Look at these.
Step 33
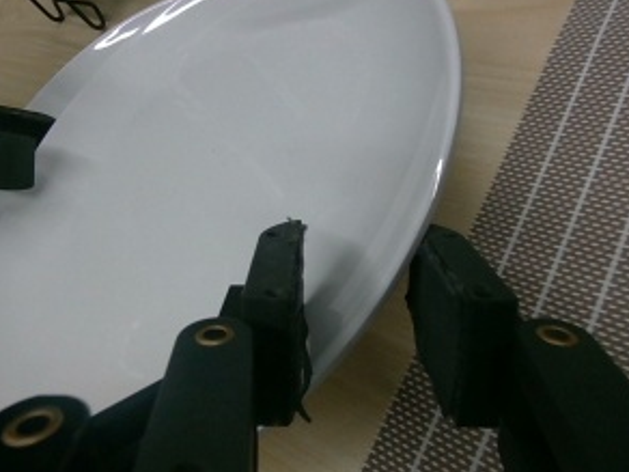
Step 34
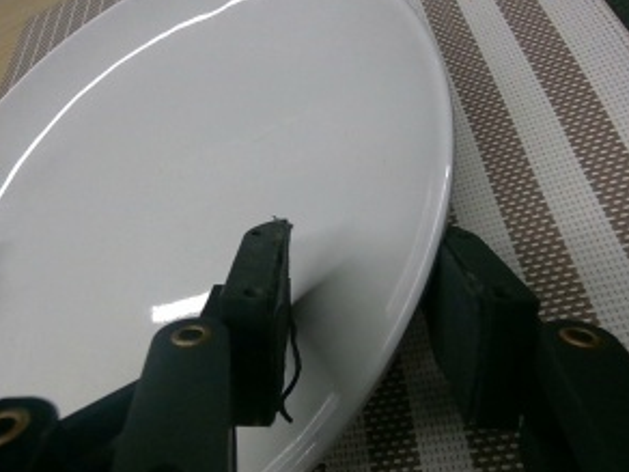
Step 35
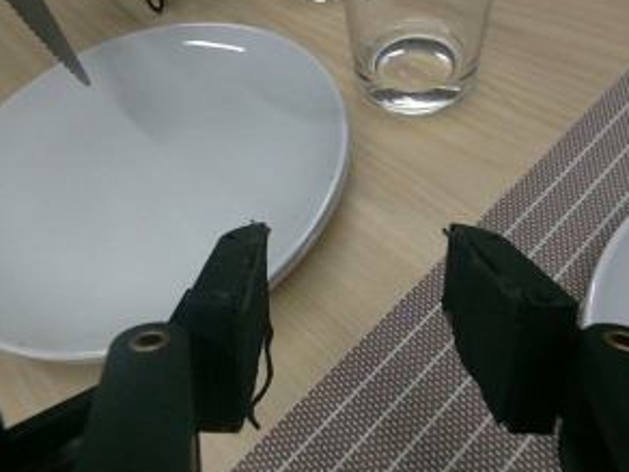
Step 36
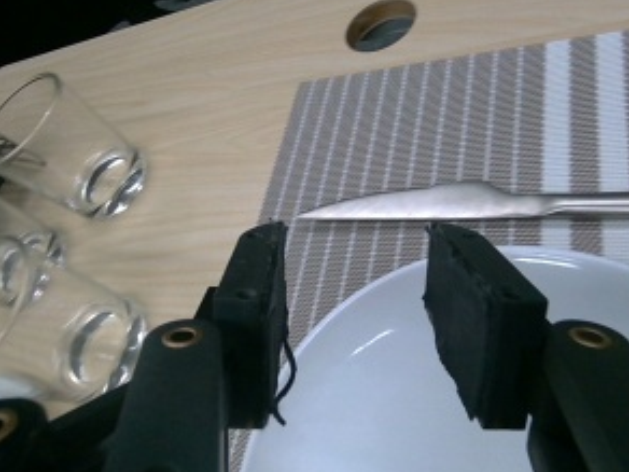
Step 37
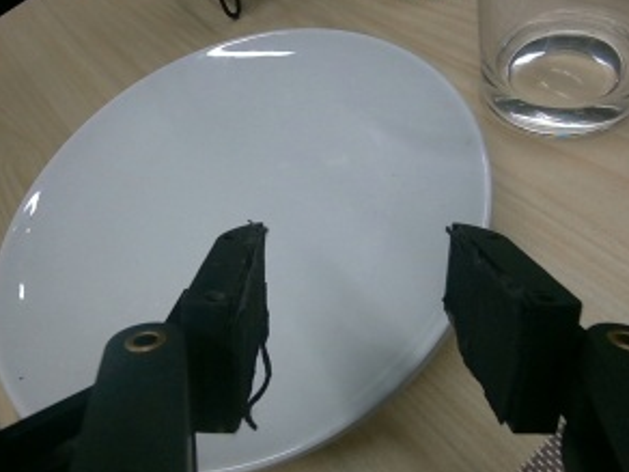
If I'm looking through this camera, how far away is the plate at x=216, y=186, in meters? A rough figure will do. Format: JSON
{"result_m": 0.21}
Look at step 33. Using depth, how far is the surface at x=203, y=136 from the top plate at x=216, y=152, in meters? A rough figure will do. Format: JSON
{"result_m": 0.01}
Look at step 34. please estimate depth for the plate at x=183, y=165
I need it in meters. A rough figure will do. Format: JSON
{"result_m": 0.16}
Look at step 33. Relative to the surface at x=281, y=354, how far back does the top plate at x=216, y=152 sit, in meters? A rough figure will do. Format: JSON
{"result_m": 0.11}
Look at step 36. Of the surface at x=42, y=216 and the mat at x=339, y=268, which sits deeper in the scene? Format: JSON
{"result": "surface at x=42, y=216"}
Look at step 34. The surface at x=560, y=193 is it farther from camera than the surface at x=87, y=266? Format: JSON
{"result": false}
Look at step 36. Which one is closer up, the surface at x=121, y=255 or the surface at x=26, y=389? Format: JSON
{"result": "surface at x=26, y=389"}
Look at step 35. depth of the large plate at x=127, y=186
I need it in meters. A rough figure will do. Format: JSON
{"result_m": 0.24}
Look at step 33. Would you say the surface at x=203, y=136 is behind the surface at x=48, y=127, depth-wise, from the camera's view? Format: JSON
{"result": false}
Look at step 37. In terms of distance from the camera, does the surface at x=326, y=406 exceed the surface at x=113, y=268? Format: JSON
{"result": false}
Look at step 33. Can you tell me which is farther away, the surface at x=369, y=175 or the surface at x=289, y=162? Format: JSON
{"result": "surface at x=289, y=162"}
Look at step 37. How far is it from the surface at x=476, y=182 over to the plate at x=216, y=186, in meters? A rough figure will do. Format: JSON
{"result_m": 0.11}
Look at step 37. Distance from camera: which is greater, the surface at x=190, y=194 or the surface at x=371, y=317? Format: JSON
{"result": "surface at x=190, y=194"}
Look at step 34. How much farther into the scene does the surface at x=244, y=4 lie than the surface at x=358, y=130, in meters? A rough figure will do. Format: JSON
{"result_m": 0.06}
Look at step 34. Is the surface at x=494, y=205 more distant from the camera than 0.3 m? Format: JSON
{"result": false}
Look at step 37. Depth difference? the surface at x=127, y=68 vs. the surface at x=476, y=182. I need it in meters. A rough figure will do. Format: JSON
{"result_m": 0.14}
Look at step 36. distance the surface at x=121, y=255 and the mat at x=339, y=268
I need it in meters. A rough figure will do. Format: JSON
{"result_m": 0.17}
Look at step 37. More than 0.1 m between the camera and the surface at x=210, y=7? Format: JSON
{"result": true}
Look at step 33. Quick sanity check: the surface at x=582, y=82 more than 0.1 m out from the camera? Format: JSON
{"result": true}
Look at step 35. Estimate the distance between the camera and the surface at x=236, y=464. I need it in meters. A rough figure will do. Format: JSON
{"result_m": 0.16}
